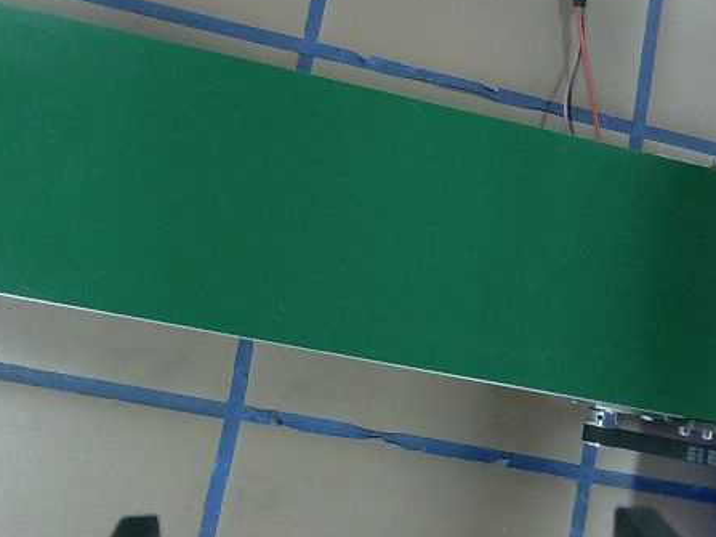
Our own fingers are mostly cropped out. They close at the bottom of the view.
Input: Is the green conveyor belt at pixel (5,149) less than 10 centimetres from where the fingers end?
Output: No.
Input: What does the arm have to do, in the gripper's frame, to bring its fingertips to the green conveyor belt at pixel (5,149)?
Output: 17.9 centimetres left; 8.8 centimetres up; 23.7 centimetres forward.
